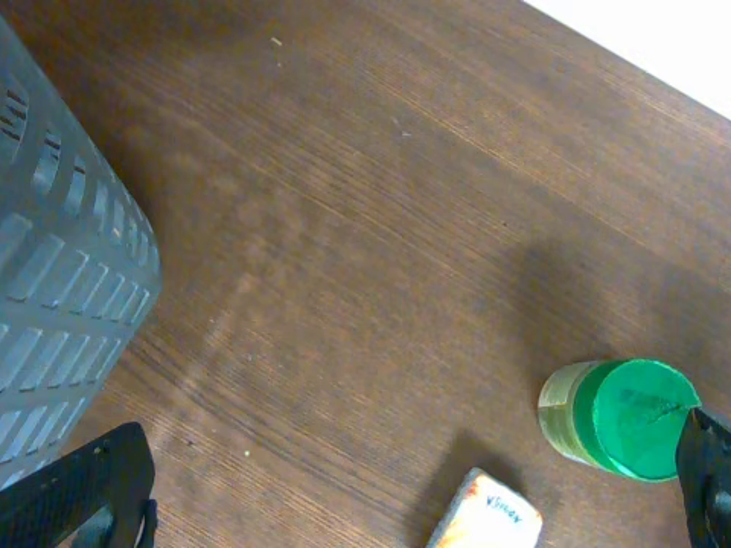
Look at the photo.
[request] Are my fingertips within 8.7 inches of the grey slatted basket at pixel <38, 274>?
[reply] yes
